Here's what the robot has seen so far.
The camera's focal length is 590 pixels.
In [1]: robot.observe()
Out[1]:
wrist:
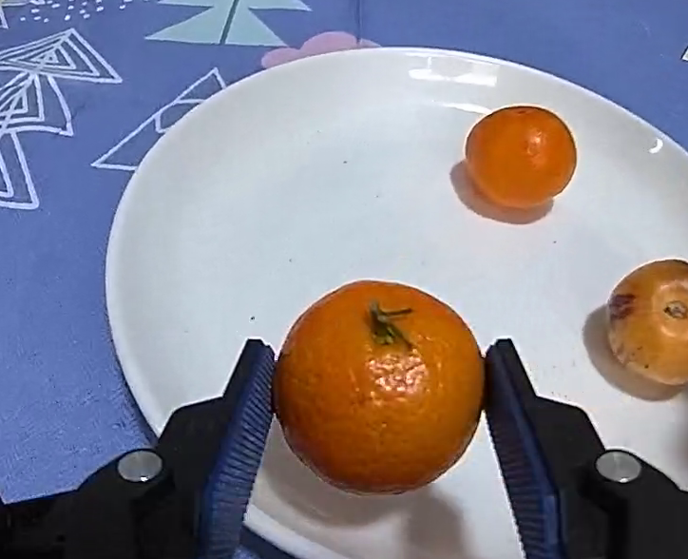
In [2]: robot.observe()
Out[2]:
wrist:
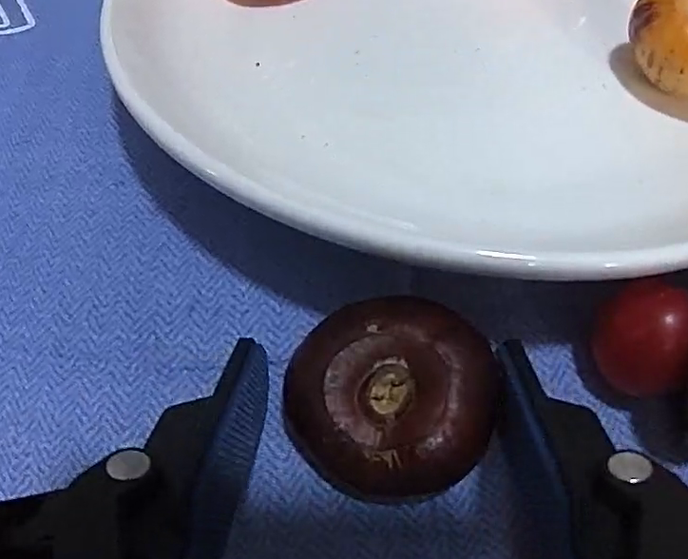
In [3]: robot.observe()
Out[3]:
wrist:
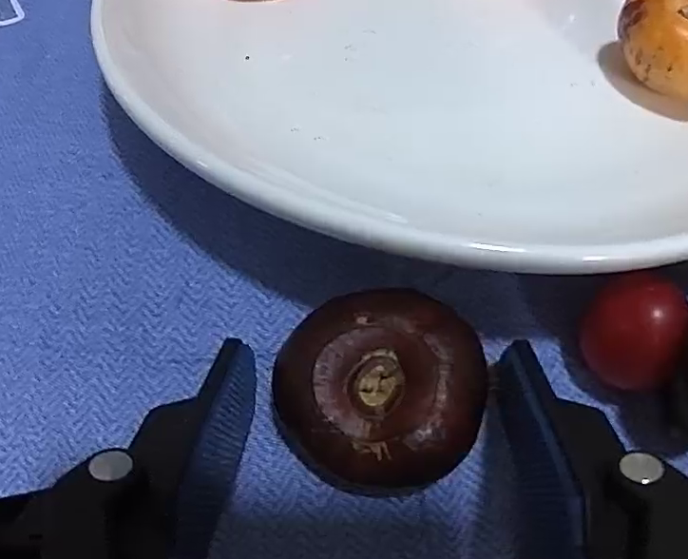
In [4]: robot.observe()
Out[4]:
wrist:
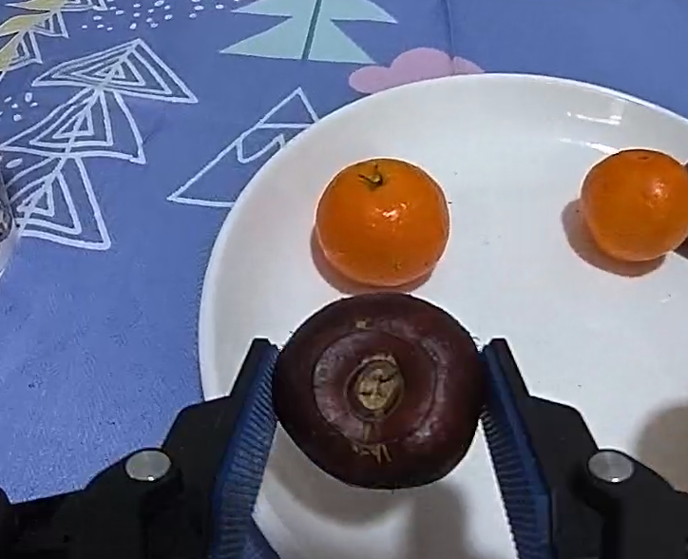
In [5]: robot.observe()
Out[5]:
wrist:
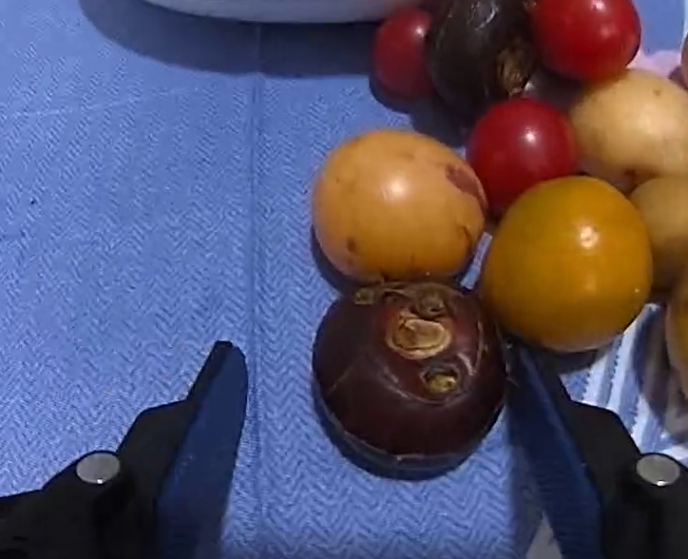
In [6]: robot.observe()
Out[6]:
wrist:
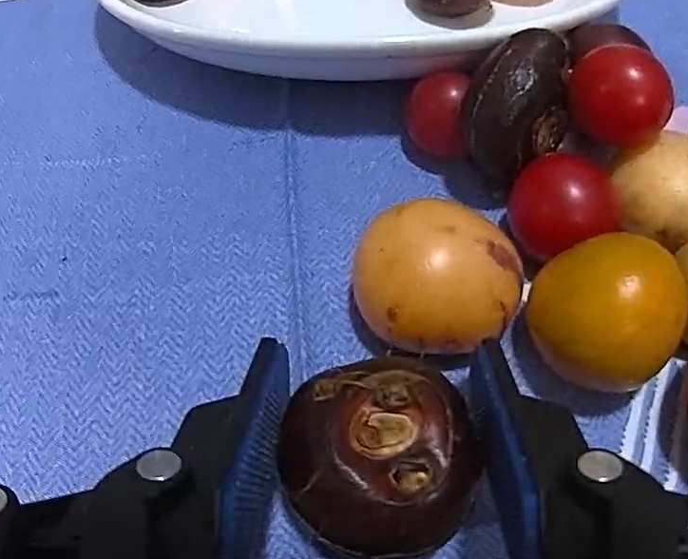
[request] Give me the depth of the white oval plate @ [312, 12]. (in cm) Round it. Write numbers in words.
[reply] Twenty-three centimetres
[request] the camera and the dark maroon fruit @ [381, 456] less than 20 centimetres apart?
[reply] Yes
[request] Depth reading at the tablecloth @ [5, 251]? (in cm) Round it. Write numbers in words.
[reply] Sixteen centimetres
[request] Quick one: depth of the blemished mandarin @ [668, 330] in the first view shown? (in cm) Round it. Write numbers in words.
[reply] Seventeen centimetres
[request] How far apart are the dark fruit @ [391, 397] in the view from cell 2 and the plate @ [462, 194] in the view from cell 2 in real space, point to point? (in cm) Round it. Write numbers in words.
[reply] Six centimetres
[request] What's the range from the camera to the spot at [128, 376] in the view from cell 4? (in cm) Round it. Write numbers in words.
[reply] Nineteen centimetres
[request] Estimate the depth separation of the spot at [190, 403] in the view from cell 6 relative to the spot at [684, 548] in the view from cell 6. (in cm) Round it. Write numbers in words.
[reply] Seven centimetres
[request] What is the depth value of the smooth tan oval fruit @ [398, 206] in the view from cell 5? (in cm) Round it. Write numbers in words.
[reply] Twelve centimetres
